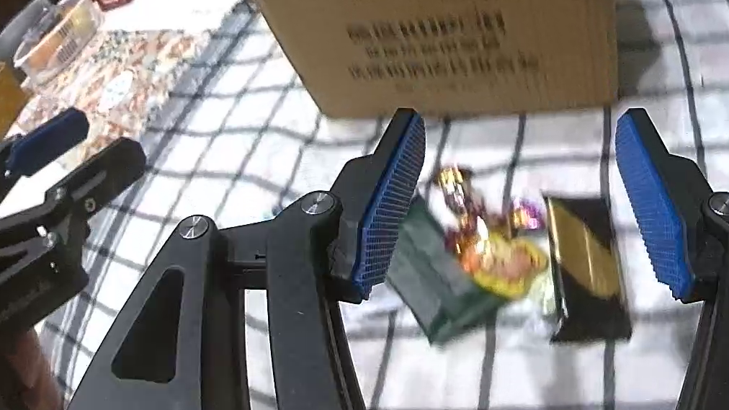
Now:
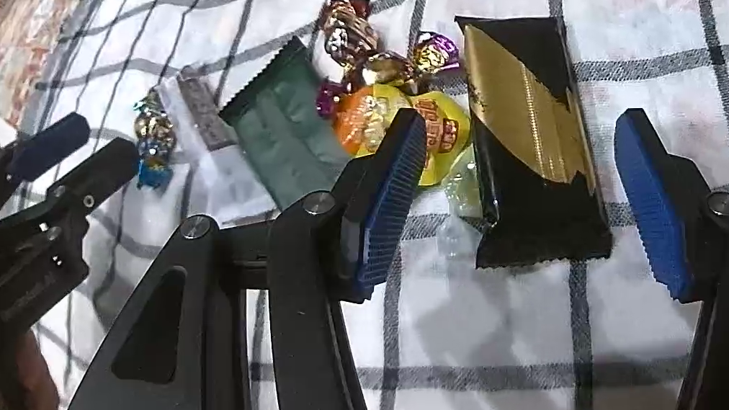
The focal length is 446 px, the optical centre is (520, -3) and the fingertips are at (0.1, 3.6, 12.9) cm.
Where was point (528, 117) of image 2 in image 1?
[585, 255]
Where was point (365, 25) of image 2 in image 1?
[470, 187]
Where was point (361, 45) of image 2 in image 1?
[473, 205]
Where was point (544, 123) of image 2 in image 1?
[595, 260]
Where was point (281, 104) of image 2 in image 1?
[410, 238]
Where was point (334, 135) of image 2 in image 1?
[458, 264]
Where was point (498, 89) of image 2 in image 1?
[568, 241]
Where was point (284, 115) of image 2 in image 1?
[413, 246]
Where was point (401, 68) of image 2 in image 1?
[503, 224]
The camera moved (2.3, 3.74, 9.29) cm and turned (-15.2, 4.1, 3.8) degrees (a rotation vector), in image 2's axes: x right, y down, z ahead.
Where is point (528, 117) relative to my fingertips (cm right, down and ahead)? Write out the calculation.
In image 1: (585, 255)
Lens distortion: too large to triangulate
Depth ≈ 13.6 cm
Right of the camera = (x - centre x) * depth / focal length = (528 - 520) * 13.6 / 446 = 0.2 cm
Down from the camera = (y - centre y) * depth / focal length = (117 - (-3)) * 13.6 / 446 = 3.7 cm
From the fingertips = (right, down, depth) - fingertips = (0.2, 3.7, 13.6) - (0.1, 3.6, 12.9) = (0.1, 0.1, 0.7) cm
Would the fingertips close on that exact spot? maybe
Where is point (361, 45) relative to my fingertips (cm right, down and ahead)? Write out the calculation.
In image 1: (473, 205)
Lens distortion: significant, but it mostly cancels in the depth
Without the rotation = (473, 205) rotated by (15.2, -4.1, -3.8) degrees = (455, 79)
Disparity in x = 455 - 361 = 94 px
Pixels from centre = 455 - 520 = -65 px
Depth = (focal length * move right - pixels from centre * move ahead) / disparity = (446 * 2.3 - (-65) * 9.29) / 94 = (1025.8 - (-603.85)) / 94 = 1629.65 / 94 = 17.3 cm
Right of the camera ≈ -6.5 cm
Down from the camera ≈ 2.0 cm
From the fingertips = (right, down, depth) - fingertips = (-6.5, 2.0, 17.3) - (0.1, 3.6, 12.9) = (-6.6, -1.6, 4.4) cm
Would the fingertips close on that exact spot? no
